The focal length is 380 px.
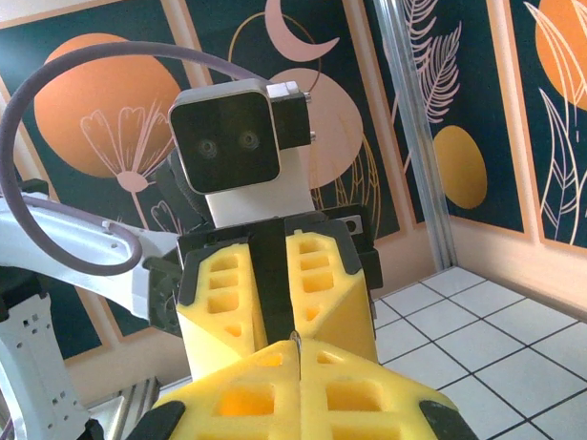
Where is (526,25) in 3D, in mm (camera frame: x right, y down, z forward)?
(328, -274, 528)

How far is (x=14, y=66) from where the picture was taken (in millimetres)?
656

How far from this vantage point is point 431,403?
6.2 centimetres

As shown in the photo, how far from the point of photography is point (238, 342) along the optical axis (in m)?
0.105

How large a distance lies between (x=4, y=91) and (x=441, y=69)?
31.56 inches

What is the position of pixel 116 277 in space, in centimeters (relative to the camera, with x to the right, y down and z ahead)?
(-13.7, 4.4, 29.1)

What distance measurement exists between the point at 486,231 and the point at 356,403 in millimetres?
792

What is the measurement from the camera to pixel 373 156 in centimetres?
84.7

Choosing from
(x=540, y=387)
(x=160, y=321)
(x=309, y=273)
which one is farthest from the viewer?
(x=540, y=387)

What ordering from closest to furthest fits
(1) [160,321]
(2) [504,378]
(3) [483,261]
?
(1) [160,321]
(2) [504,378]
(3) [483,261]

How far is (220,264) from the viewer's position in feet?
0.479

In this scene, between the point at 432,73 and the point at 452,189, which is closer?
the point at 432,73

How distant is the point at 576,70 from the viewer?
484 mm

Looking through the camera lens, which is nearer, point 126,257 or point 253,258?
point 253,258

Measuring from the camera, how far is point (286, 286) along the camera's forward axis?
0.587ft

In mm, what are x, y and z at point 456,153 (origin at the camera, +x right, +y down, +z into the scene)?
(334, -137, 770)

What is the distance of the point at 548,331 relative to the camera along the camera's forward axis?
22.74 inches

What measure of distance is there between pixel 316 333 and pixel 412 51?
0.824 m

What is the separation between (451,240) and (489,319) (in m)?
0.274

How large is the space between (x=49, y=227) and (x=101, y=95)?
47.2 centimetres

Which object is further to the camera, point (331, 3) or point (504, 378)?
point (331, 3)

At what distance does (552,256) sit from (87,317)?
2.861ft

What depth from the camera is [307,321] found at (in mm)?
109
